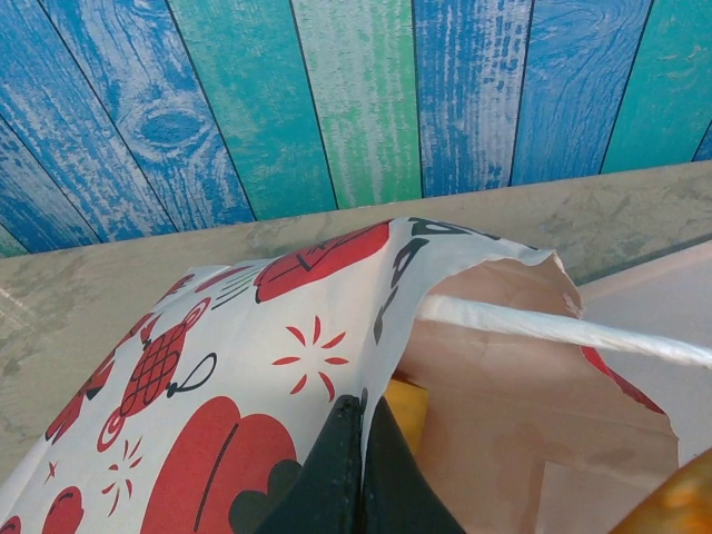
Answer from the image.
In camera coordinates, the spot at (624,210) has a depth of 406 millimetres.
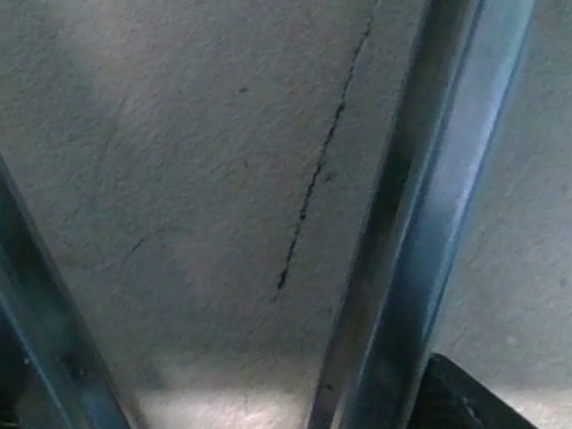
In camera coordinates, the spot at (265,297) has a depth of 105 millimetres.
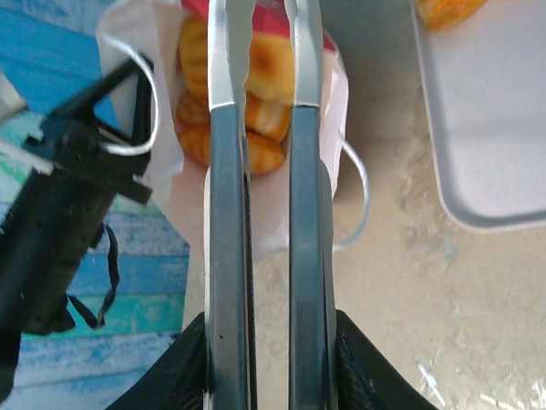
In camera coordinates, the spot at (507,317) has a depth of 241 millimetres.
